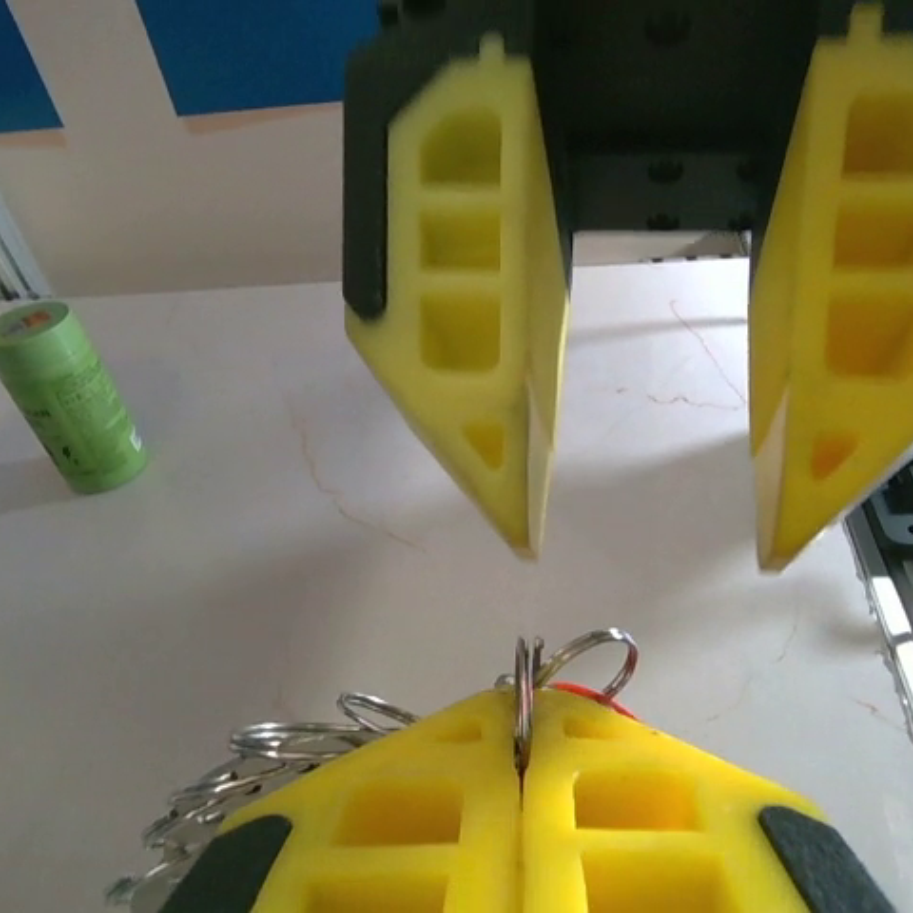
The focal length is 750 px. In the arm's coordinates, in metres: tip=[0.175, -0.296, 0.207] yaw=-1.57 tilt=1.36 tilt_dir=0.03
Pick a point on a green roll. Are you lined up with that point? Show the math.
Green roll: at (44, 360)
Spot straight below the gripper: below the image
Offset right in the image: about -0.270 m
Offset up in the image: about 0.293 m
Image right, in the arm's axes = (cos(yaw), sin(yaw)) = (cos(-1.57), sin(-1.57)) = (0.001, -1.000)
Image up, in the arm's axes = (-sin(yaw), cos(yaw)) = (1.000, 0.001)
Move = offset right * image right + offset up * image up = -0.270 * (0.001, -1.000) + 0.293 * (1.000, 0.001) = (0.293, 0.270) m
Target = tip + move = (0.175, -0.296) + (0.293, 0.270) = (0.468, -0.026) m
Distance to move = sqrt(0.293^2 + 0.270^2) = 0.398 m
Lined up (within 0.02 m)? 0.398 >= 0.02, so no
